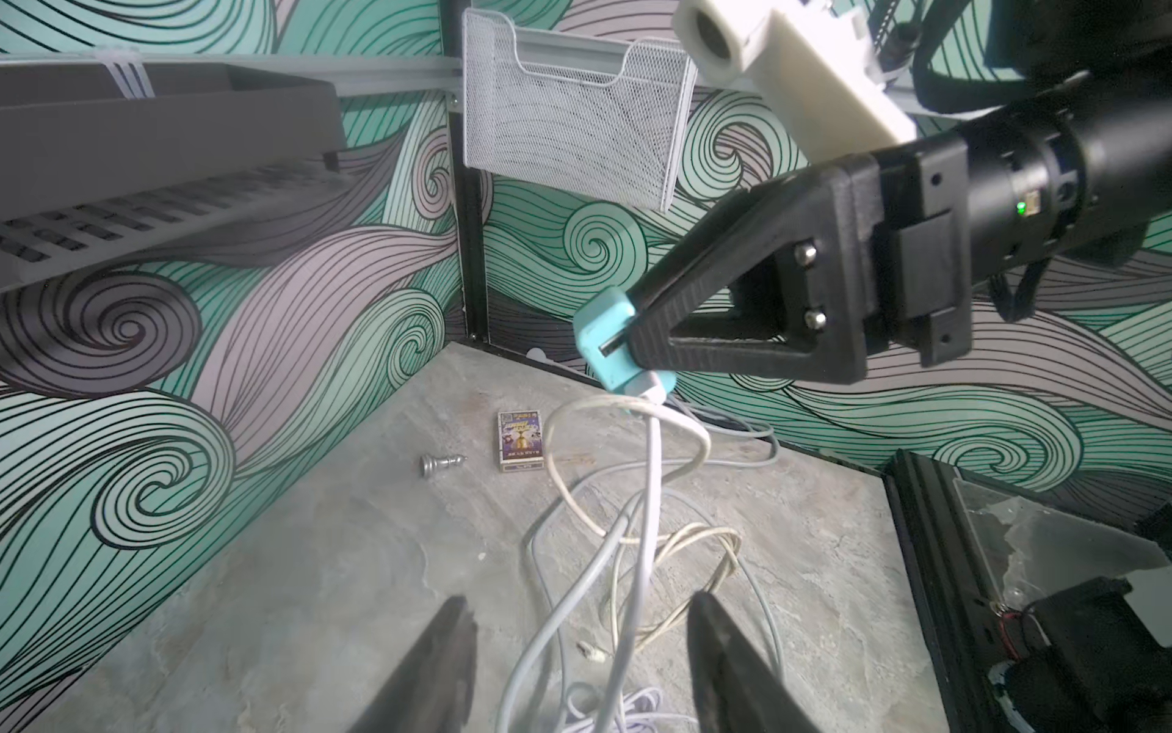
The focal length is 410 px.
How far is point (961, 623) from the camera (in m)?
0.424
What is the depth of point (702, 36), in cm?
15.0
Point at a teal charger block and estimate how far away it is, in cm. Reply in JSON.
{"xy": [604, 316], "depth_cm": 14.8}
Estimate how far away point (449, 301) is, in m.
0.720
